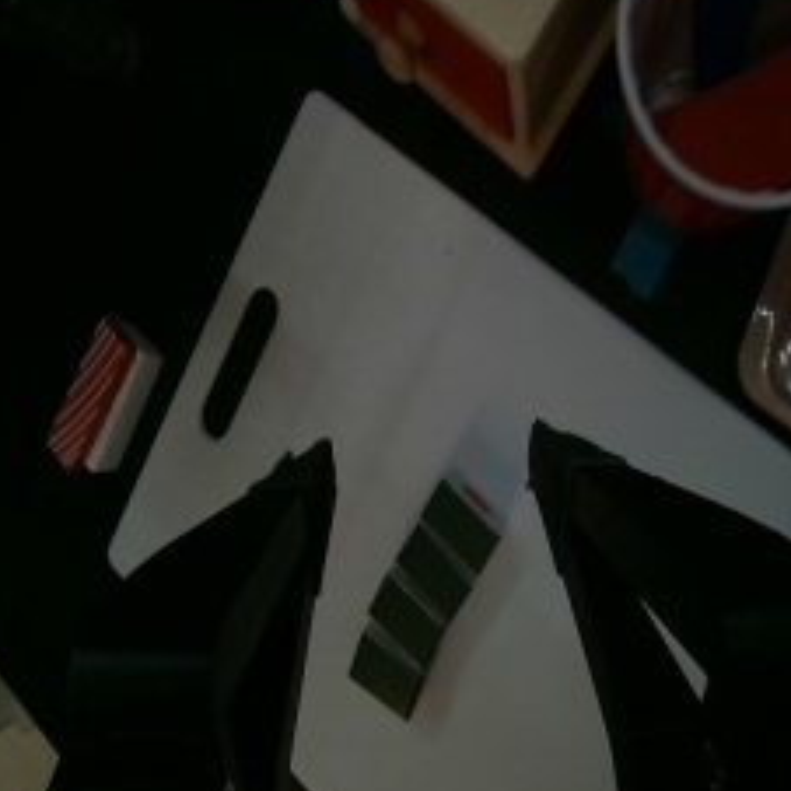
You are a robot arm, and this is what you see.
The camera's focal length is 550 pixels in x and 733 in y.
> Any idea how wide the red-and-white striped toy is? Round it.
2 inches
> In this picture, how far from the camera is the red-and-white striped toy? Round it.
14 inches
